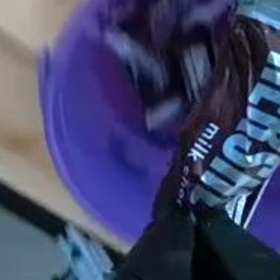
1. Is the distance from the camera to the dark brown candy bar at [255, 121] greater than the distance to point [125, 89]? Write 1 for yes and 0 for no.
0
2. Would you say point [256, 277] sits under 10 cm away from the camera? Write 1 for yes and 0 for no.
1
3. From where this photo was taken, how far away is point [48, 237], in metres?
0.369 m or so.
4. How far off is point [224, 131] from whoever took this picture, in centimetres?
9.8 cm, roughly.
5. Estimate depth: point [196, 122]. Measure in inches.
About 4.0 in from the camera.
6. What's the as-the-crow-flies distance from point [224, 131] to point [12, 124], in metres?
Roughly 0.249 m.
